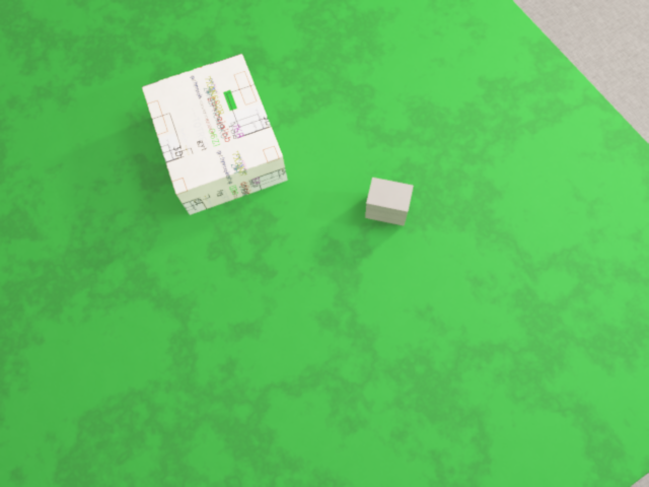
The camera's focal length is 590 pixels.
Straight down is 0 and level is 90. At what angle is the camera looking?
20 degrees.

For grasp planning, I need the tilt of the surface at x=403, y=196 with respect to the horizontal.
0 degrees.

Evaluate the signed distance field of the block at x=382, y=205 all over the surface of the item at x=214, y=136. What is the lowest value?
0.143m.

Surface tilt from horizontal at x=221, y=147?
0 degrees.

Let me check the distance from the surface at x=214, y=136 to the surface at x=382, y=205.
0.288m.

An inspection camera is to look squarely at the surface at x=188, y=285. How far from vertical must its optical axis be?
0 degrees.

